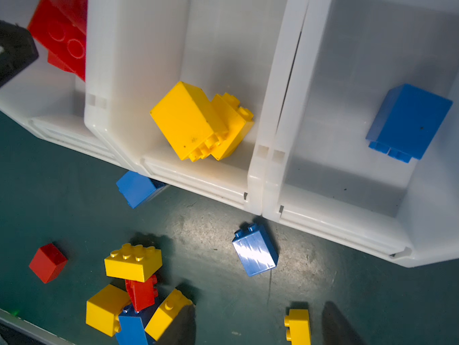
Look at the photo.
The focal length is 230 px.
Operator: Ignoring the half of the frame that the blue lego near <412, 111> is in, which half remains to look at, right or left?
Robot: left
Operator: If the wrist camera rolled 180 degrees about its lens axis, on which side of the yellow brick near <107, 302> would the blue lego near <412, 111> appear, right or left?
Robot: left
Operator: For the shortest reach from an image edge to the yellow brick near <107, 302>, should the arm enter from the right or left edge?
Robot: left
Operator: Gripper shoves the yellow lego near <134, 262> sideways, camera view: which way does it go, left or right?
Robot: left
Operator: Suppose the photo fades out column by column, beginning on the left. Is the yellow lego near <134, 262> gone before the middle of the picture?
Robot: yes
